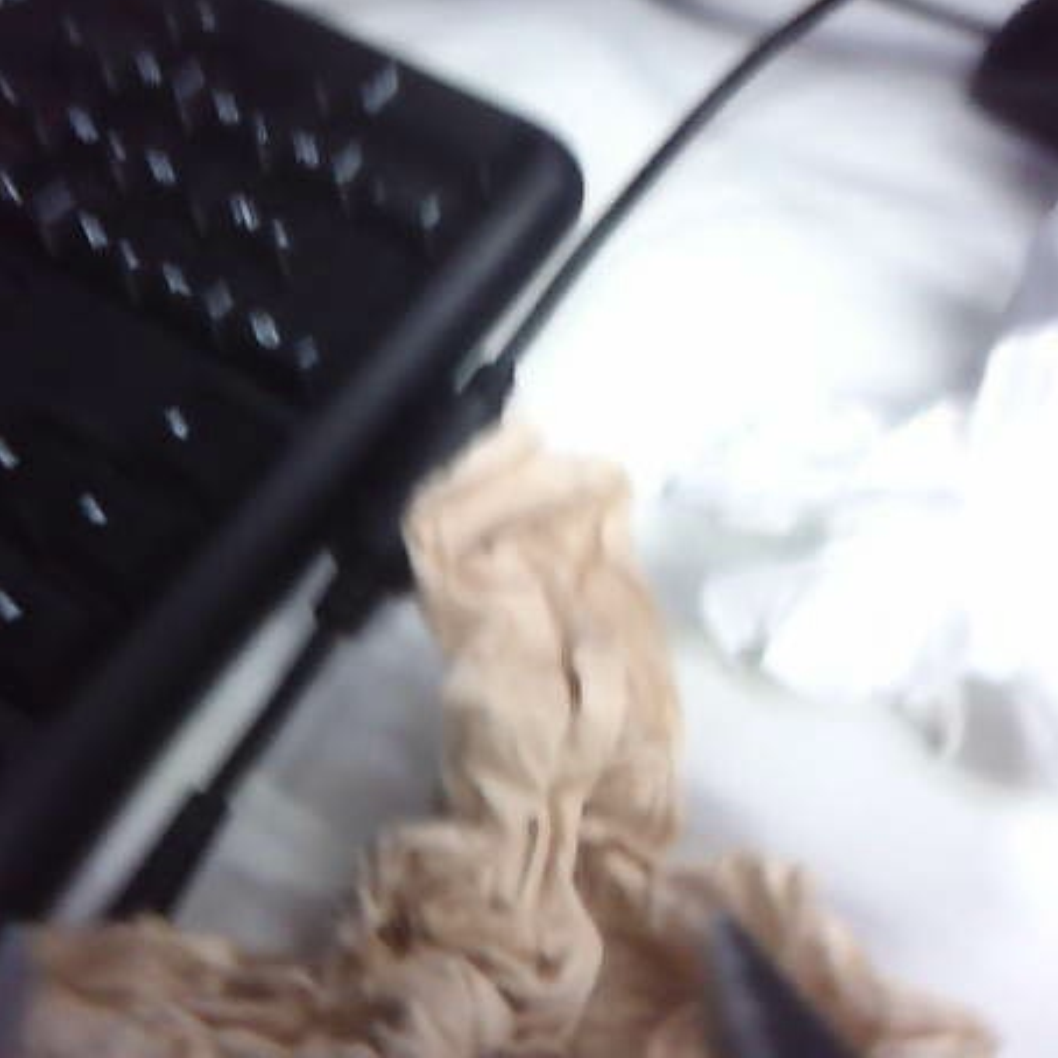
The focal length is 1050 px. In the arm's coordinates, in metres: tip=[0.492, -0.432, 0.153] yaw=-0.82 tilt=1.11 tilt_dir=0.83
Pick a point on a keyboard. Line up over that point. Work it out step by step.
Keyboard: at (87, 266)
Spot straight below the gripper: (415, 984)
Gap right in the image ≈ -0.055 m
Gap up in the image ≈ 0.103 m
Image right, in the arm's axes = (cos(yaw), sin(yaw)) = (cos(-0.82), sin(-0.82)) = (0.682, -0.731)
Image up, in the arm's axes = (-sin(yaw), cos(yaw)) = (0.731, 0.682)
Move = gap right × image right + gap up × image up = -0.055 × (0.682, -0.731) + 0.103 × (0.731, 0.682) = (0.038, 0.110) m
Target = tip + move = (0.492, -0.432) + (0.038, 0.110) = (0.530, -0.322) m
Distance to move = √(0.038² + 0.110²) = 0.116 m
Lined up before the move (within 0.02 m)? 0.116 ≥ 0.02, so no
